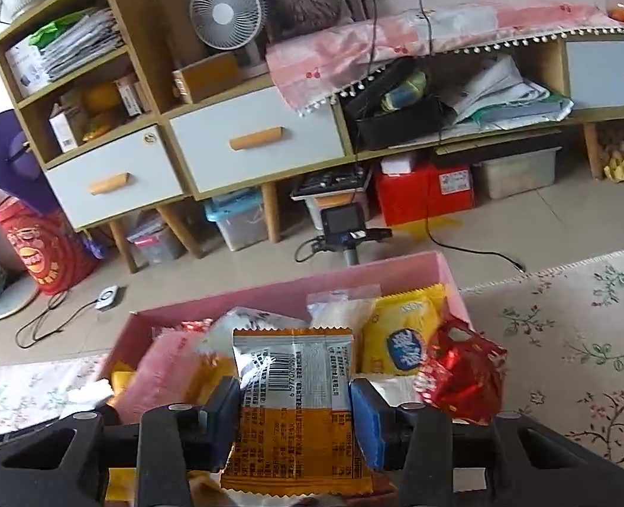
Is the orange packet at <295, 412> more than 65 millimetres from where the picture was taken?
yes
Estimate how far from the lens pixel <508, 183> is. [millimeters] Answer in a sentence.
That's 1002 millimetres.
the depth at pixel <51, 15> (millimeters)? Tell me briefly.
Around 829 millimetres.
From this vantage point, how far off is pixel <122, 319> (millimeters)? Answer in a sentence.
That's 1032 millimetres.
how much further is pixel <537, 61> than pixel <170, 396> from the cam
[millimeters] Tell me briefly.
Approximately 667 millimetres.
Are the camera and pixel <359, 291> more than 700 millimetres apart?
no
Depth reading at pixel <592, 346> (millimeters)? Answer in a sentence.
I'd estimate 243 millimetres.
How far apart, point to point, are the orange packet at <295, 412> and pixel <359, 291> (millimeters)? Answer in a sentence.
They're about 177 millimetres apart.
